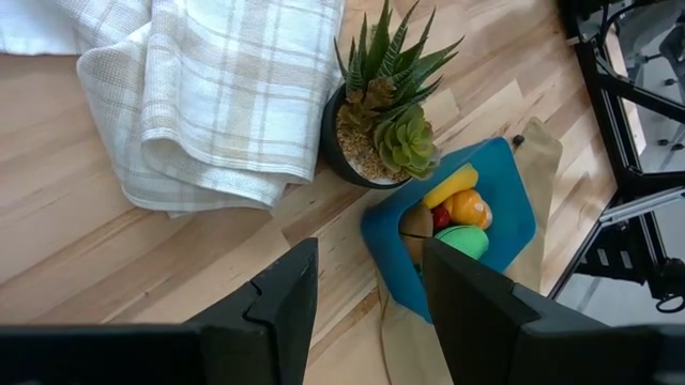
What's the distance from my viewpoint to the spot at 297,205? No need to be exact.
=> approximately 12 inches
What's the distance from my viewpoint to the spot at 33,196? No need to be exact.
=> approximately 9 inches
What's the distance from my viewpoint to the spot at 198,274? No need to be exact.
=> approximately 11 inches
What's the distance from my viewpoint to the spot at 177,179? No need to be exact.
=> approximately 9 inches
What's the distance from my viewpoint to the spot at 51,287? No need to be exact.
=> approximately 9 inches
